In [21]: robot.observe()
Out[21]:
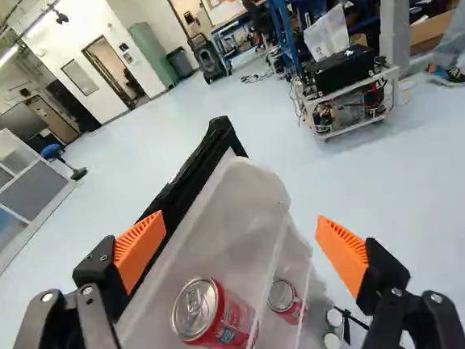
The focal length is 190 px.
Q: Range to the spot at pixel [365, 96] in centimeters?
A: 115
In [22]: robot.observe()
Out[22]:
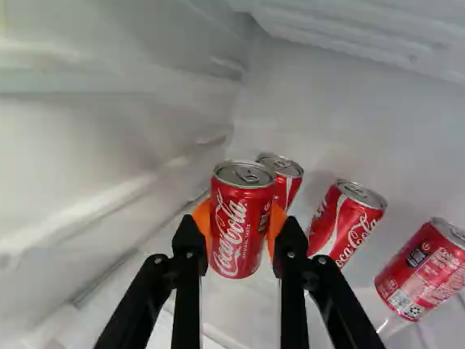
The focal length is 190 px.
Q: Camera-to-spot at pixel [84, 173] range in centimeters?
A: 12
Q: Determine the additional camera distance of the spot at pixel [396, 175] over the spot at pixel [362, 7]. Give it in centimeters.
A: 14
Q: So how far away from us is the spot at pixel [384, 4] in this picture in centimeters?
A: 9
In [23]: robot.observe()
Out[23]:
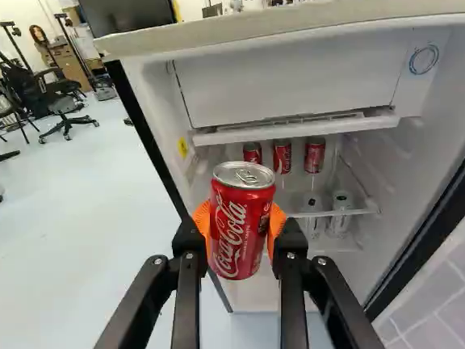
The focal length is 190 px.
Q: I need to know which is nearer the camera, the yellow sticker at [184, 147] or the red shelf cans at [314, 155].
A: yellow sticker
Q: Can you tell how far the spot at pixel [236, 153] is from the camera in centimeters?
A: 67
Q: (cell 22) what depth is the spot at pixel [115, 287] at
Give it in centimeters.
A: 17
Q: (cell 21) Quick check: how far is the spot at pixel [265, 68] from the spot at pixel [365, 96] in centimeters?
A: 278
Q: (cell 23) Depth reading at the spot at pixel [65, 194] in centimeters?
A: 144
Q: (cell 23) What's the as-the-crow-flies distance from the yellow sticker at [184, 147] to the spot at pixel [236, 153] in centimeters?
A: 36
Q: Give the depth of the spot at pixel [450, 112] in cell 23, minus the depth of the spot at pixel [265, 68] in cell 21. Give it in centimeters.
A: -327
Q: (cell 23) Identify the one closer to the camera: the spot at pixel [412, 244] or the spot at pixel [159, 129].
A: spot at pixel [159, 129]
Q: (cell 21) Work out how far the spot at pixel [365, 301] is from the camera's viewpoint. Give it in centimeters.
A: 11
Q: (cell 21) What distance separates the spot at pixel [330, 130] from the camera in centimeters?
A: 131
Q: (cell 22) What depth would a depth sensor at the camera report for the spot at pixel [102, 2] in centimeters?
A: 9
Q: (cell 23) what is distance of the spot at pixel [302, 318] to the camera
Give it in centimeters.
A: 9
